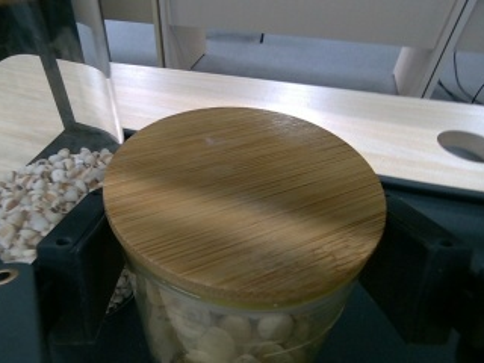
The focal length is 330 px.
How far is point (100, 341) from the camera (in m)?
0.188
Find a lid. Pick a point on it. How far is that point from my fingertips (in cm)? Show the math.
Where the fingertips would meet: pixel (233, 200), depth ≈ 11.2 cm
Lid: pixel (242, 204), depth ≈ 7.8 cm
Ahead = object depth - fingertip depth = 7.8 - 11.2 = -3.4 cm
Right of the fingertips ≈ 0.0 cm
Down from the fingertips ≈ -0.1 cm
Straight-line distance = √(ahead² + right² + down²) = √((-3.4)² + 0.0² + (-0.1)²) = 3.4 cm
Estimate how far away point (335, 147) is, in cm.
9.5
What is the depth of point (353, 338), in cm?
19.1
